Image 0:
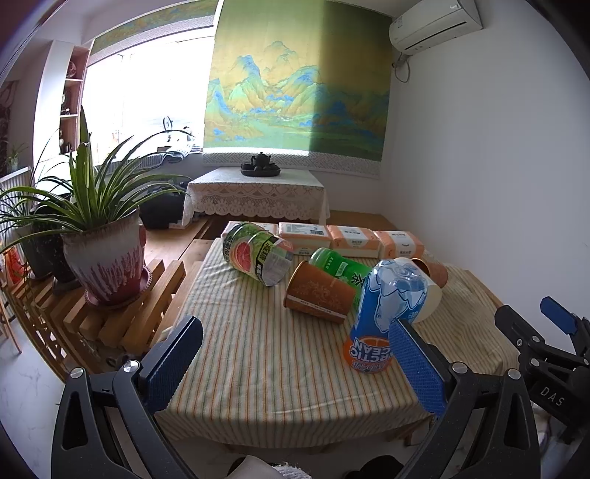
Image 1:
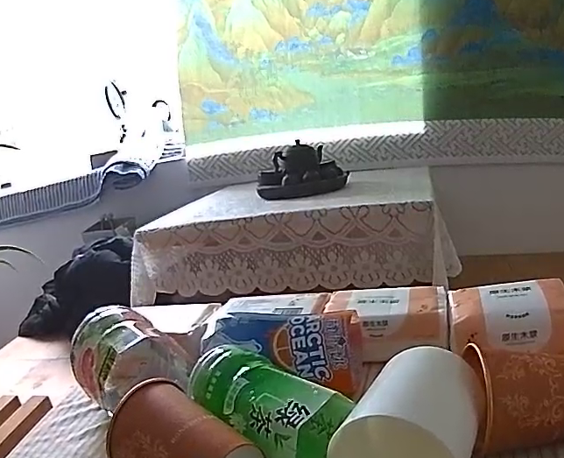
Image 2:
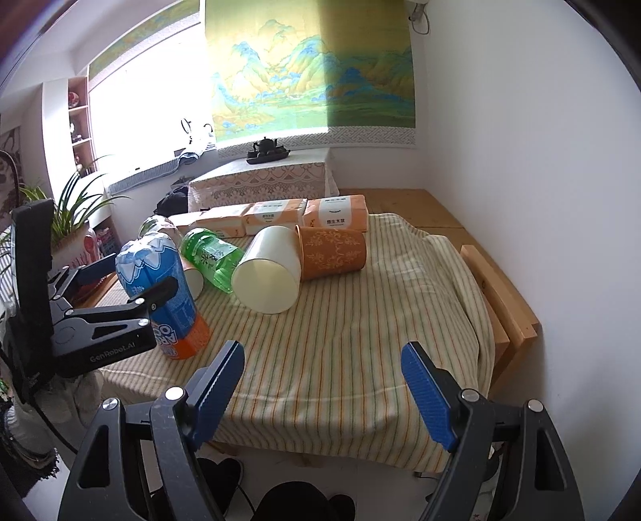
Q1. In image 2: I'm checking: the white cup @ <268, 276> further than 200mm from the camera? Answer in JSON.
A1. {"value": true}

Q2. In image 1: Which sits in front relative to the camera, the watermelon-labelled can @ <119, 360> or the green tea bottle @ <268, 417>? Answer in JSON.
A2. {"value": "green tea bottle"}

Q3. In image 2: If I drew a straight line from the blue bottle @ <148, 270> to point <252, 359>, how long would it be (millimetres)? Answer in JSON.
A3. {"value_mm": 130}

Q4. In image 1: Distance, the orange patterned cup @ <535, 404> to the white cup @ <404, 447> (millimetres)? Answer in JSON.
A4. {"value_mm": 96}

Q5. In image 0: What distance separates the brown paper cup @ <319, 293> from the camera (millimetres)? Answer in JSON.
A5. {"value_mm": 285}

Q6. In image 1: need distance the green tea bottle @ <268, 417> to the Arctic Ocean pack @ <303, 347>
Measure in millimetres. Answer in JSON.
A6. {"value_mm": 102}

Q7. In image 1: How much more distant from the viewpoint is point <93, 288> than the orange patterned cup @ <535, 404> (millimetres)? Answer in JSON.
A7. {"value_mm": 1252}

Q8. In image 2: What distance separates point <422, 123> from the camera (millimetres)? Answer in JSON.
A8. {"value_mm": 1400}

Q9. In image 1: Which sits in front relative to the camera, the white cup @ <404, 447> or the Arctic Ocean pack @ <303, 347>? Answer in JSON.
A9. {"value": "white cup"}

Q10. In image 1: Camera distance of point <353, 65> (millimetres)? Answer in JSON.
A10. {"value_mm": 1757}

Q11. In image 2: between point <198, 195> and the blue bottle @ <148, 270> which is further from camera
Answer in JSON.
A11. {"value": "point <198, 195>"}

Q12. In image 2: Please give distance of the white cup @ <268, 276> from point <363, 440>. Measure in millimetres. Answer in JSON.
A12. {"value_mm": 182}

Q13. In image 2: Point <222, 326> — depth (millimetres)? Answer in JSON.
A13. {"value_mm": 269}

